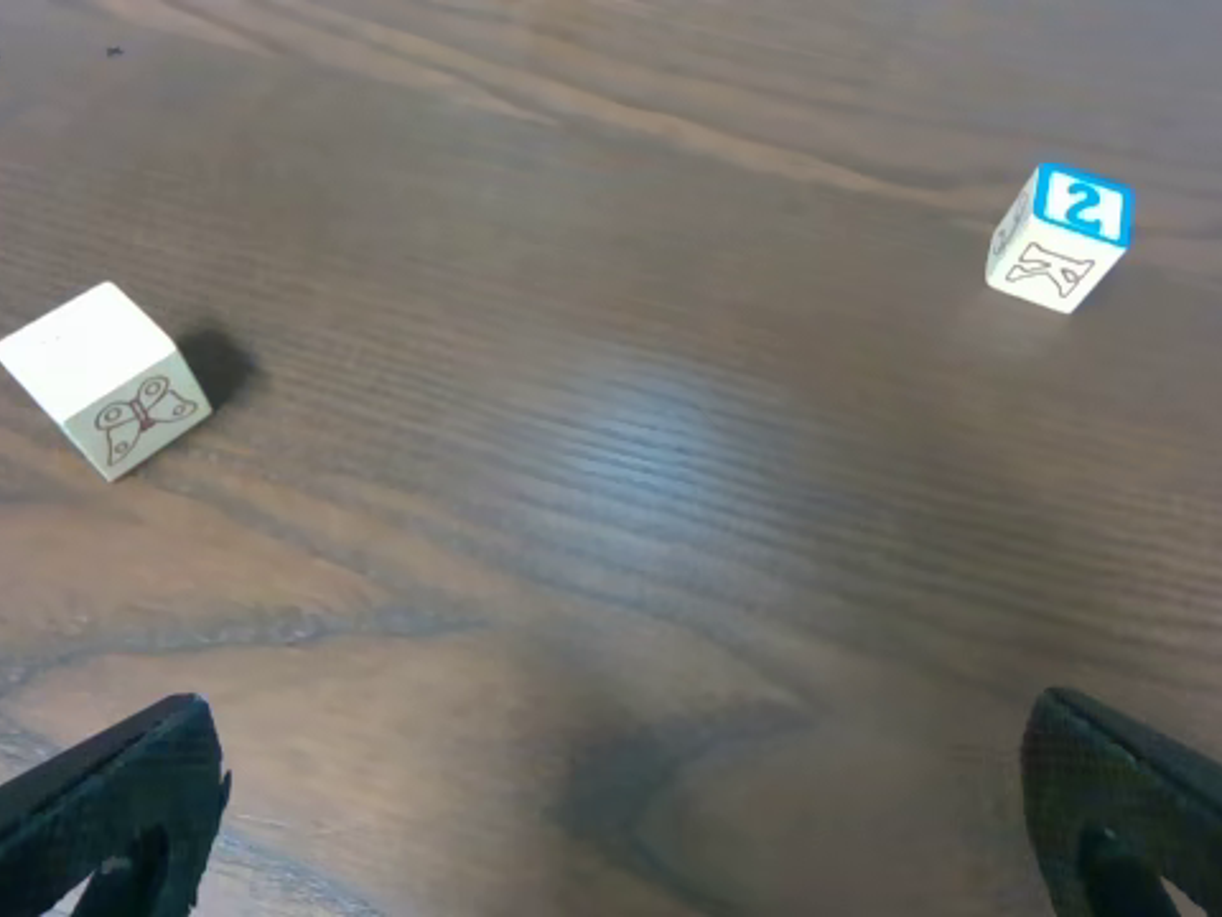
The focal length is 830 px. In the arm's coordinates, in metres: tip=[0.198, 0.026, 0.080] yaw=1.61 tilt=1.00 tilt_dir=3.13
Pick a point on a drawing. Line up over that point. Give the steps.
Drawing: pixel (126, 419)
Spot straight below the gripper: (570, 858)
Offset right in the picture ≈ -0.111 m
Offset up in the picture ≈ 0.090 m
Picture right, in the arm's axes = (cos(yaw), sin(yaw)) = (cos(1.61), sin(1.61)) = (-0.039, 0.999)
Picture up, in the arm's axes = (-sin(yaw), cos(yaw)) = (-0.999, -0.039)
Move = offset right * picture right + offset up * picture up = -0.111 * (-0.039, 0.999) + 0.090 * (-0.999, -0.039) = (-0.086, -0.114) m
Goal = tip + move = (0.198, 0.026) + (-0.086, -0.114) = (0.112, -0.088) m
Length of the move = sqrt((-0.086)^2 + (-0.114)^2) = 0.143 m
Lined up before moving (within 0.02 m)? 0.143 >= 0.02, so no
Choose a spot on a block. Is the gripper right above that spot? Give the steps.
Block: pixel (98, 368)
Spot straight below the gripper: (570, 858)
Offset right in the picture ≈ -0.114 m
Offset up in the picture ≈ 0.097 m
Picture right, in the arm's axes = (cos(yaw), sin(yaw)) = (cos(1.61), sin(1.61)) = (-0.039, 0.999)
Picture up, in the arm's axes = (-sin(yaw), cos(yaw)) = (-0.999, -0.039)
Move = offset right * picture right + offset up * picture up = -0.114 * (-0.039, 0.999) + 0.097 * (-0.999, -0.039) = (-0.092, -0.118) m
Goal = tip + move = (0.198, 0.026) + (-0.092, -0.118) = (0.106, -0.092) m
Length of the move = sqrt((-0.092)^2 + (-0.118)^2) = 0.150 m
Lined up (within 0.02 m)? 0.150 >= 0.02, so no
